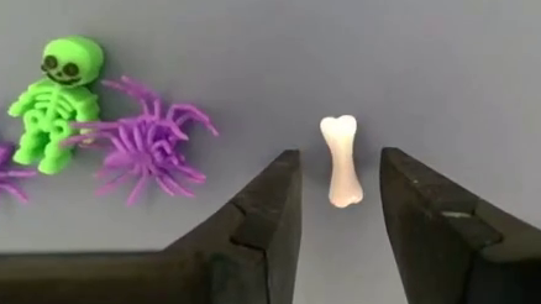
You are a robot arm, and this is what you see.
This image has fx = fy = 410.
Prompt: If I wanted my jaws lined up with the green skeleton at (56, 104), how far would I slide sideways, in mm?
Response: left by 70 mm

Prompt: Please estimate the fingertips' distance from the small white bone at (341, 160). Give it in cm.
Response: approximately 0.3 cm

